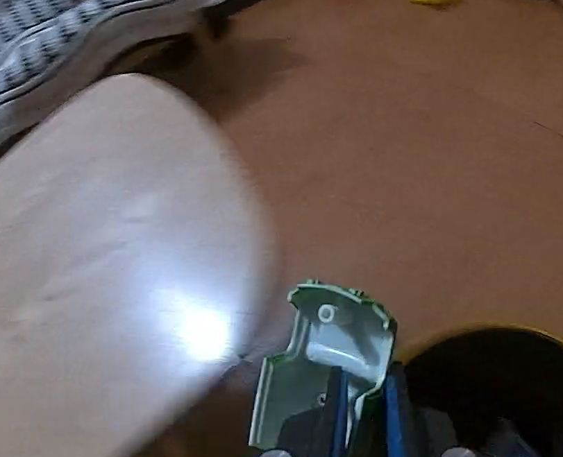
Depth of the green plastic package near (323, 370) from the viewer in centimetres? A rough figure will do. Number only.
11
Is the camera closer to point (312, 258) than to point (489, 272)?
No
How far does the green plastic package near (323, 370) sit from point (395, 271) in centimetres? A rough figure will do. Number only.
61
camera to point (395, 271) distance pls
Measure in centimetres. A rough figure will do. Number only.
69
